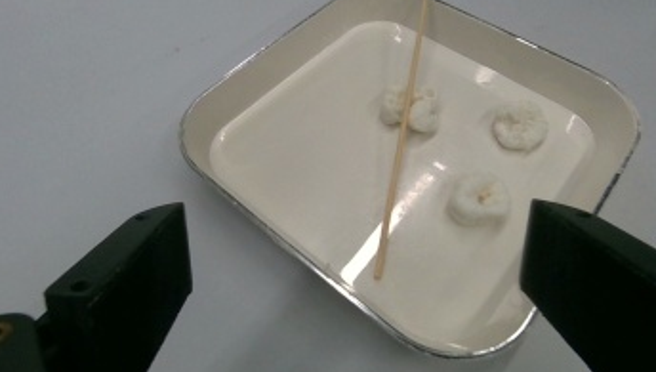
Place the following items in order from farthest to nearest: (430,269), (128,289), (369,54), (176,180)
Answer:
(369,54), (176,180), (430,269), (128,289)

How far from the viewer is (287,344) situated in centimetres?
14.0

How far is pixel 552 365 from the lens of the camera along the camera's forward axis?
13.9cm

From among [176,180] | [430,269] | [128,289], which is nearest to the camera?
[128,289]

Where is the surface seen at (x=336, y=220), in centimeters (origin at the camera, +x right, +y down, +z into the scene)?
(0.3, 1.4, 16.5)

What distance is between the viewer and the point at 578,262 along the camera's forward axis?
79 millimetres

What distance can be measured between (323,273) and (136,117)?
12.4 cm

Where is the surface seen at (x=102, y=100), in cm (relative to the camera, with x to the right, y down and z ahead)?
(-11.1, -4.2, 20.0)

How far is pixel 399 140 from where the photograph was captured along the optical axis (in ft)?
0.60

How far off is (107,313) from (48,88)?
0.620 feet

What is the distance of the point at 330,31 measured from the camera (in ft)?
0.72

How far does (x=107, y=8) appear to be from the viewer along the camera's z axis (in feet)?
0.79

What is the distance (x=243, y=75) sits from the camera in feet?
0.61

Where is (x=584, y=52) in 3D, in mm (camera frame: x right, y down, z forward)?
(136, -71, 225)

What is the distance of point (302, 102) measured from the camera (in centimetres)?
19.9

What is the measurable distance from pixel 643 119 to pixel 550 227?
6.20 inches

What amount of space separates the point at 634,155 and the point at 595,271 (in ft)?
0.48

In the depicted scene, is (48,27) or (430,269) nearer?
(430,269)

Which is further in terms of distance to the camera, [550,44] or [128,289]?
[550,44]

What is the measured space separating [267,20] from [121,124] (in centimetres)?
10.1

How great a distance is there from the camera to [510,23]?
238 mm

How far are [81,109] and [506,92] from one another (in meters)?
0.21

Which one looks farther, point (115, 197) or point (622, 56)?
point (622, 56)
